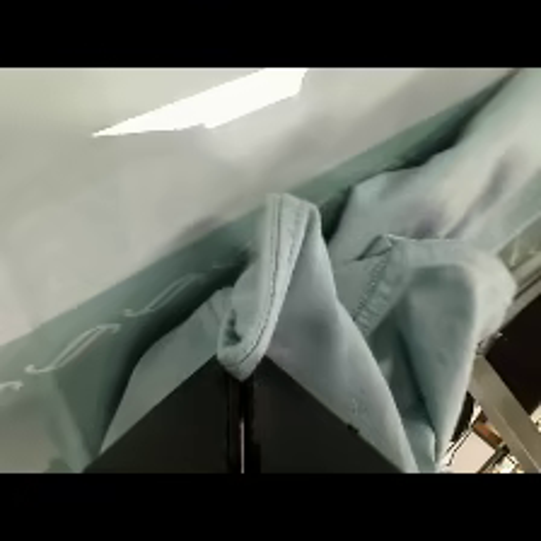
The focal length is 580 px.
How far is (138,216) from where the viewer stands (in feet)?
0.58

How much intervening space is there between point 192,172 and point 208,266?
46mm

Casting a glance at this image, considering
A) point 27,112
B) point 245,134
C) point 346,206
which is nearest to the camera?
point 27,112

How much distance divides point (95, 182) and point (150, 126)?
0.02 meters

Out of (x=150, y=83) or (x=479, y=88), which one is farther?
(x=479, y=88)

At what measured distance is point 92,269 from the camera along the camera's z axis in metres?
0.18

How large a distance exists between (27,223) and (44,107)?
3.2 centimetres

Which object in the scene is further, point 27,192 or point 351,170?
point 351,170

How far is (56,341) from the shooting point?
0.613 feet

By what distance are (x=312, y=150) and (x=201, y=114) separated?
0.199ft

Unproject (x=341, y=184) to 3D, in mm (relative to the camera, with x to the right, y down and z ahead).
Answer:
(38, -40, 244)

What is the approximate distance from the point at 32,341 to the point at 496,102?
0.788ft

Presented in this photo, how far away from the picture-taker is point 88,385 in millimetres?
213

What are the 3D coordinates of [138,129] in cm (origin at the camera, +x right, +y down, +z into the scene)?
(-3.0, -4.0, 15.5)

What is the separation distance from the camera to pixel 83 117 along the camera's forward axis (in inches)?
5.58

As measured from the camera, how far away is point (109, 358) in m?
0.21

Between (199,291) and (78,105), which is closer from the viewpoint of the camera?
(78,105)

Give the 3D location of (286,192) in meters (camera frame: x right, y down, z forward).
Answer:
(0.013, -0.033, 0.221)

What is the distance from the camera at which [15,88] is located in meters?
0.13

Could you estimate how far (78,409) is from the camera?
21.8 centimetres

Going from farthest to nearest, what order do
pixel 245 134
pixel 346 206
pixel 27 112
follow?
pixel 346 206, pixel 245 134, pixel 27 112

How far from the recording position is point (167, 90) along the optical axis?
153 mm
